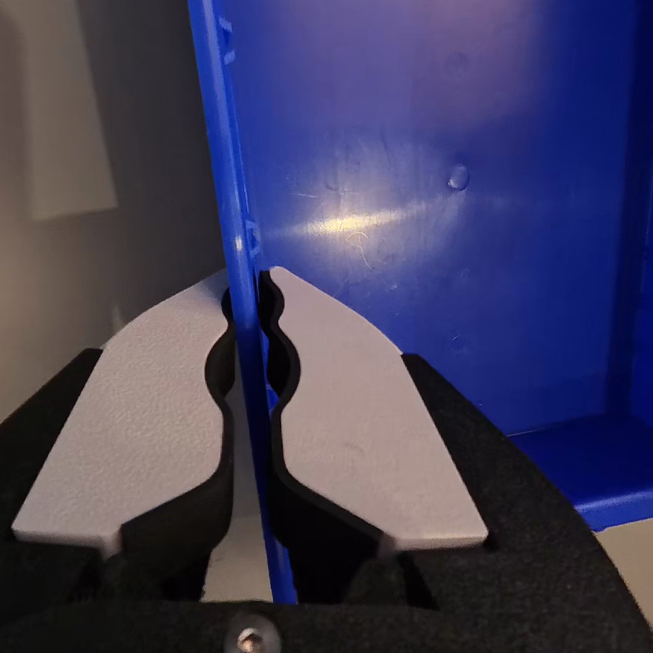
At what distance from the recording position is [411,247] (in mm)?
216

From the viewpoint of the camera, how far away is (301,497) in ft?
0.230

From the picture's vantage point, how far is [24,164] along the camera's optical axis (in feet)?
0.546

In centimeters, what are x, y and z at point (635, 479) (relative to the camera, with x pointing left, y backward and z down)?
(-13.0, -23.8, 6.5)

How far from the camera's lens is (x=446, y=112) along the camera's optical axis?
0.202 meters

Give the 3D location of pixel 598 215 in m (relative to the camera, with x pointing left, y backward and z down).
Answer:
(-0.118, -0.236, -0.051)

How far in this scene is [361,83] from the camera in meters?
0.189

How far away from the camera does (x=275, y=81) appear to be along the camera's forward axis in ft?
0.589

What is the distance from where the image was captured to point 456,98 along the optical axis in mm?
202

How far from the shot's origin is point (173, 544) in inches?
2.67

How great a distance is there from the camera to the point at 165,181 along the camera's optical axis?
7.19 inches

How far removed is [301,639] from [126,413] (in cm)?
4.4

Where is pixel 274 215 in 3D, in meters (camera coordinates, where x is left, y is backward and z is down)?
(0.023, -0.194, -0.046)
